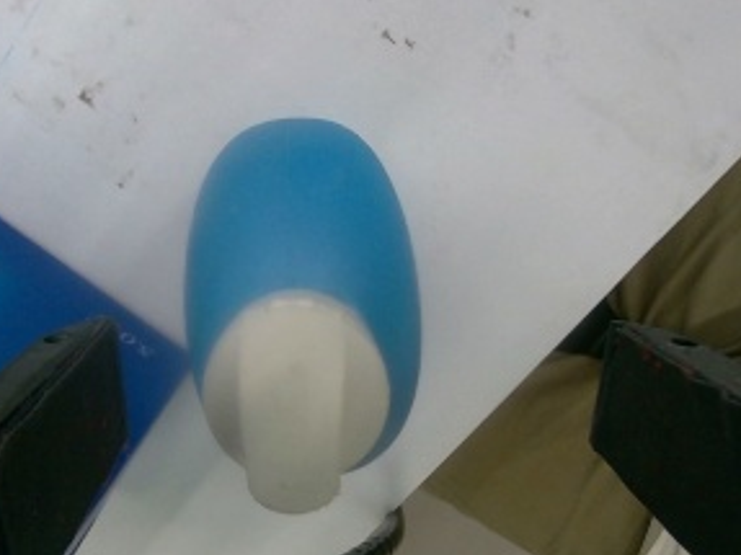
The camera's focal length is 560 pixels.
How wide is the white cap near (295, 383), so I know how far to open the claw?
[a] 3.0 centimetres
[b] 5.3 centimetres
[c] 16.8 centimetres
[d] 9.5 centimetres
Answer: [a]
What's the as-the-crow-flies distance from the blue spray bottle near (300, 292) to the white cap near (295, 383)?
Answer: 2.0 centimetres.
